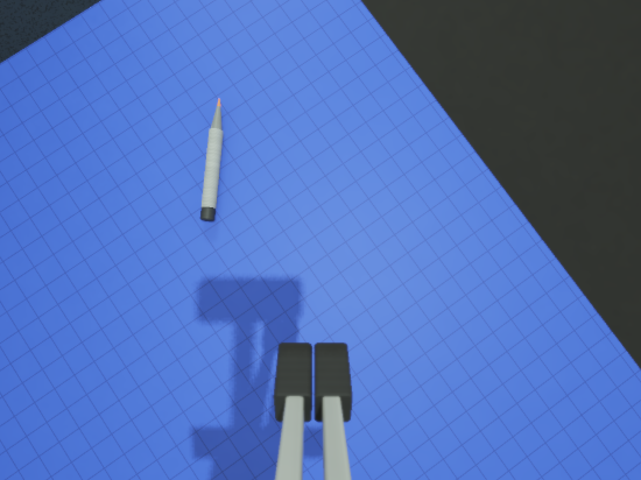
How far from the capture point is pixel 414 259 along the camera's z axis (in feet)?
0.971

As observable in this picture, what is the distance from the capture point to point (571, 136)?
1223mm

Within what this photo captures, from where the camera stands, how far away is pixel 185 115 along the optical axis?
30.3cm

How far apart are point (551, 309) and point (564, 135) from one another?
45.76 inches

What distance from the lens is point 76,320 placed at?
281 mm

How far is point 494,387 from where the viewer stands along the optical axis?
287mm

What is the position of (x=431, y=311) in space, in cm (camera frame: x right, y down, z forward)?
(8.5, 5.5, 29.2)

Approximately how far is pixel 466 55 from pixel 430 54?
116 mm

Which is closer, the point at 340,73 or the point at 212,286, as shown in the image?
the point at 212,286

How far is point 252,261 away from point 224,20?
20.0 cm

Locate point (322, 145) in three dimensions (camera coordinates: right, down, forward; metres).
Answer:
(0.001, -0.075, 0.304)

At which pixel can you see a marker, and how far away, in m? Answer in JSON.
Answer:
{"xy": [212, 168], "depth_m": 0.288}

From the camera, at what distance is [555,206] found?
119.4 cm

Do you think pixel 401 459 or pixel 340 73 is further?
pixel 340 73

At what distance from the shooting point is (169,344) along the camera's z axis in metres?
0.282

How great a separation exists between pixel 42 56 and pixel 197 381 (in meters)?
0.289

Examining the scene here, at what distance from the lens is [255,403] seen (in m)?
0.279
